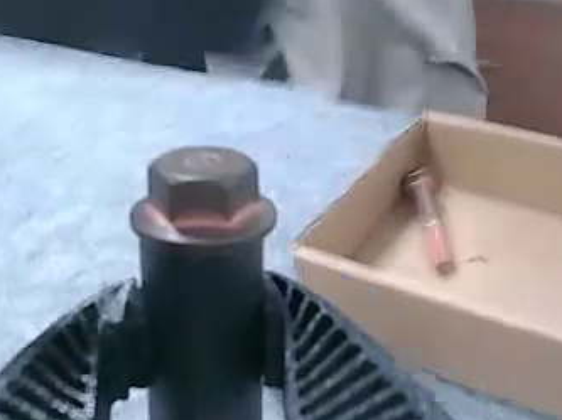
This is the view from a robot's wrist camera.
pixel (76,265) distance from lens: 38.5 cm
dist pixel (522,294) to pixel (76,265): 21.5 cm
range to pixel (9,270): 38.3 cm
pixel (117,90) z distance from camera: 56.1 cm
pixel (102,361) depth estimate: 10.4 cm
more remote of pixel (232,188) and pixel (557,56): pixel (557,56)
pixel (522,294) depth (from camera): 35.8 cm
